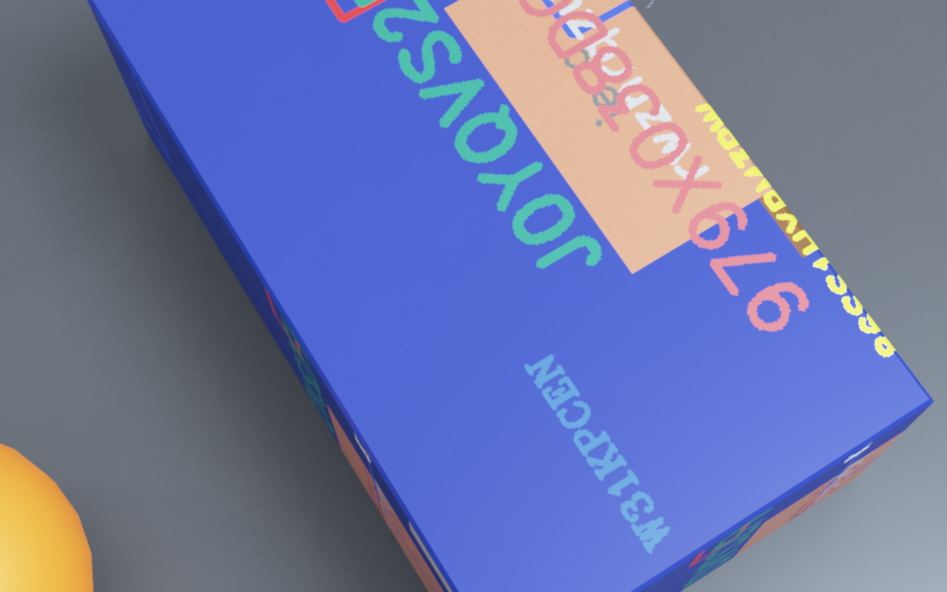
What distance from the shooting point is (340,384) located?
275 mm

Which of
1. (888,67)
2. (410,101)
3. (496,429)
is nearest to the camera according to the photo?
(496,429)

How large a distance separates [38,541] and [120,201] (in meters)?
0.100

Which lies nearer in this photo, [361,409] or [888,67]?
[361,409]

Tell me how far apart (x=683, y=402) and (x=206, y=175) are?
0.327 ft

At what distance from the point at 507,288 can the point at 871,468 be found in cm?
10.4

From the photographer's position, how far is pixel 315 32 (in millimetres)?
300

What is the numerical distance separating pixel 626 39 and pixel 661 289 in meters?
0.053

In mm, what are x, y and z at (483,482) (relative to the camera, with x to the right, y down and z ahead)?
(2, 33, 269)

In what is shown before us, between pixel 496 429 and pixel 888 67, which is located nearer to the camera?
pixel 496 429

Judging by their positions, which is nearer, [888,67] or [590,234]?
[590,234]

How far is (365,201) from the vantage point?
0.288 meters

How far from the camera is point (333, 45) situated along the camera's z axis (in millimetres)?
299

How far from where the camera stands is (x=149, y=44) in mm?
299

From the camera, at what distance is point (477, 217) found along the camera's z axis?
287 millimetres

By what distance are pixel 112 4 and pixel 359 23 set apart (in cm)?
5.0

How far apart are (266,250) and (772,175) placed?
133mm

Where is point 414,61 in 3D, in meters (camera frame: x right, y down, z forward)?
(-0.012, -0.046, 0.298)

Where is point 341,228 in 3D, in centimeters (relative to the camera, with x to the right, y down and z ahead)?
(-2.5, -1.3, 28.6)

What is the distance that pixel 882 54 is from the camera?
369 mm

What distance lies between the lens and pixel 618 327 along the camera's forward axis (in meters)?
0.279

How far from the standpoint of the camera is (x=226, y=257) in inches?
13.40

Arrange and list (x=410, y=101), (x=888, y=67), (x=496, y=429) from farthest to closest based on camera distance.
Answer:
(x=888, y=67)
(x=410, y=101)
(x=496, y=429)
